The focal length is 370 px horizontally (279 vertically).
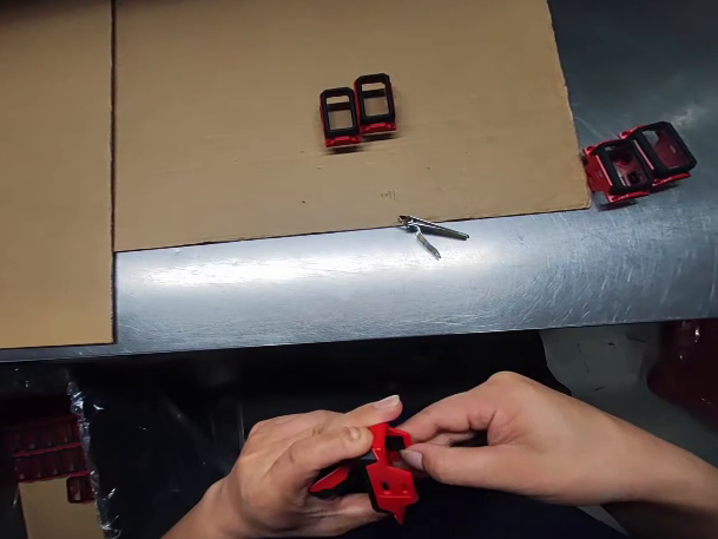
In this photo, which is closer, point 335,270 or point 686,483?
point 686,483

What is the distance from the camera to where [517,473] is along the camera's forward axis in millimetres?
155

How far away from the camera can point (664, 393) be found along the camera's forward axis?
100.4 centimetres

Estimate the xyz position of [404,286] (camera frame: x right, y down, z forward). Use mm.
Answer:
(37, 20, 317)

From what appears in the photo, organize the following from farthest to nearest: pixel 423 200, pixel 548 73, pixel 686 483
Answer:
pixel 548 73, pixel 423 200, pixel 686 483

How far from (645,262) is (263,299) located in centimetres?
31.2

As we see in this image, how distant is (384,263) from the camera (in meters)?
0.324

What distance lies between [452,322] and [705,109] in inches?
12.28

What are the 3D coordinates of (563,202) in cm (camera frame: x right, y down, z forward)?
(16.5, -6.9, 33.7)

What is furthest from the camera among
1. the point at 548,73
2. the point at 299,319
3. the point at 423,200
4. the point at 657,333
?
the point at 657,333

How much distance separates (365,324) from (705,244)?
0.282 meters

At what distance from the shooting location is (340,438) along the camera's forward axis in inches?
6.38

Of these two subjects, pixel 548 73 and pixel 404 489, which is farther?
pixel 548 73

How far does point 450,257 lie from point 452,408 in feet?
0.586

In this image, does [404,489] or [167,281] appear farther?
[167,281]

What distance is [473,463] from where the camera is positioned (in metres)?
0.163

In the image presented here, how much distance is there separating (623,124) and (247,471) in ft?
1.484

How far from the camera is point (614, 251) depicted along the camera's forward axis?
32.6cm

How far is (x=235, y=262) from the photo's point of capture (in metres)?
0.327

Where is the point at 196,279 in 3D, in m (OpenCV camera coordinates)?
(-0.145, 0.011, 0.323)

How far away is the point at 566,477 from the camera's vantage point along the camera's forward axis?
0.496 ft

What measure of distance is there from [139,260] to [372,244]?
211 mm

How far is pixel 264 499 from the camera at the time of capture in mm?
159
